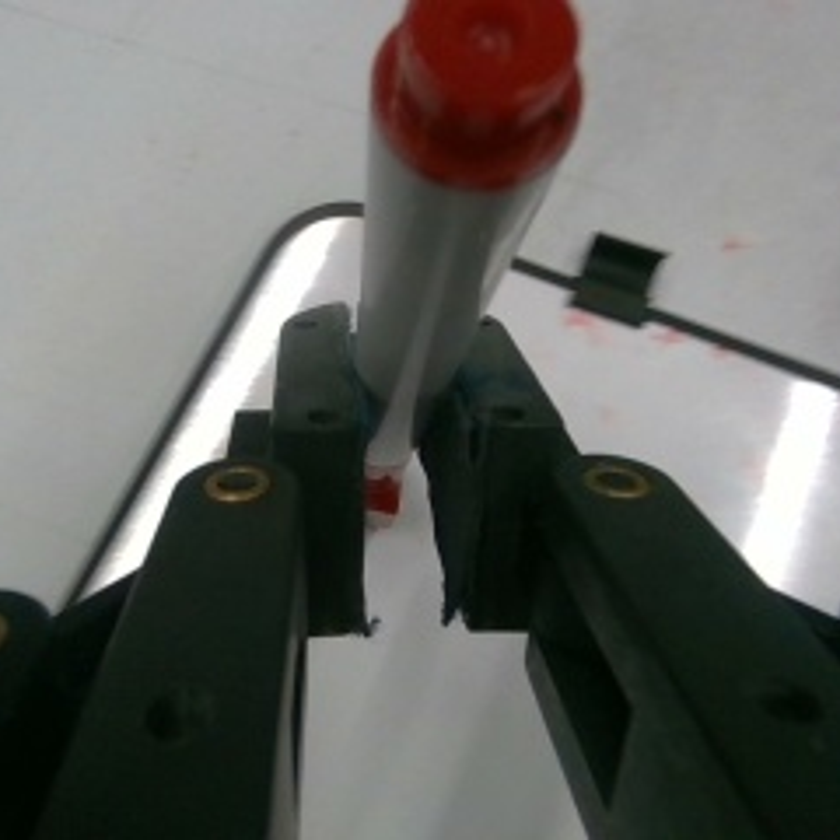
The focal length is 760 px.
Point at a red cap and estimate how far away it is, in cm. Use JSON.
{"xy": [477, 96], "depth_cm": 4.7}
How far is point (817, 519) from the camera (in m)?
0.147
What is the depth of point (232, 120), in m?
0.190
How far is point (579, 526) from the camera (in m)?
0.071
